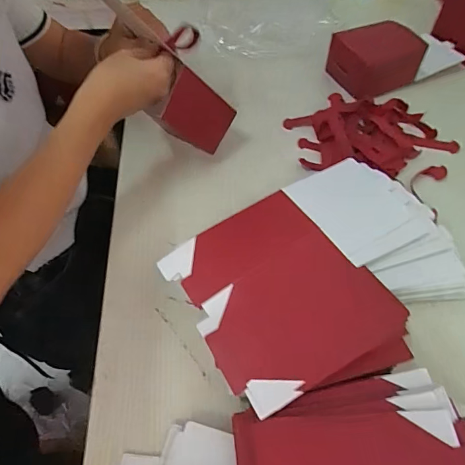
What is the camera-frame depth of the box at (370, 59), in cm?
59.6
